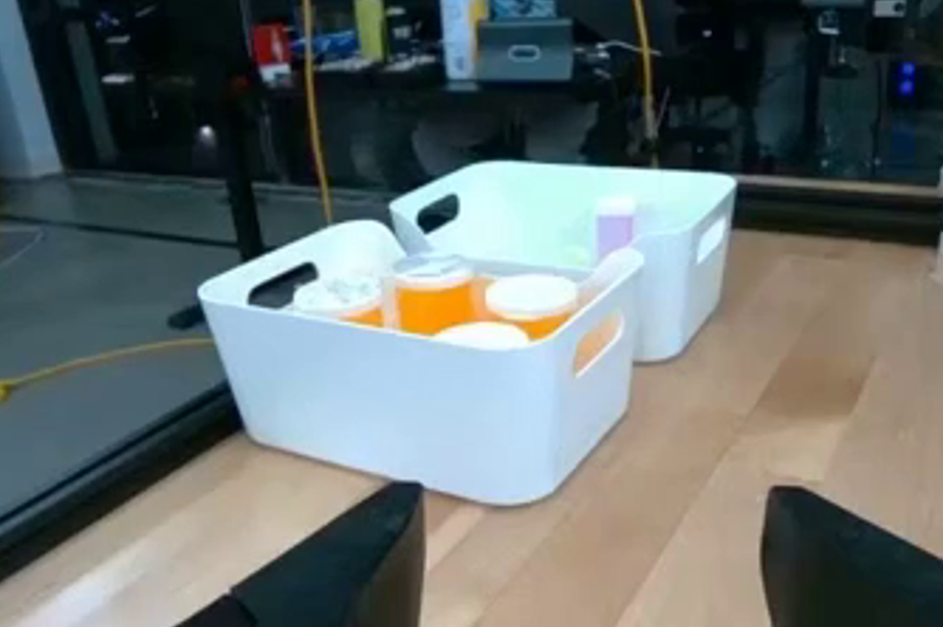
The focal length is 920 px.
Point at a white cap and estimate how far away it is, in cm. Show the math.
Location: (523, 297)
Opposite edges: (487, 296), (577, 296)
Apparent size = 577 − 487 = 90 px
True size ≈ 4.9 cm
Distance = focal length × true size ÷ apparent size = 920 × 4.9 ÷ 90 = 50.1 cm
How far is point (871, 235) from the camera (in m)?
0.722
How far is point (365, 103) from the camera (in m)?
2.591
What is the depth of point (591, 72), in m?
2.211
